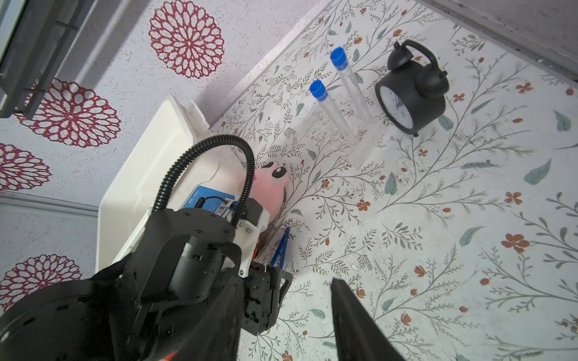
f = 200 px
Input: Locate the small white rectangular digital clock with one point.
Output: not in the image
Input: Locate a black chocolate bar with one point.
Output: black chocolate bar not visible
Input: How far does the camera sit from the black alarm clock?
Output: 9.6 inches
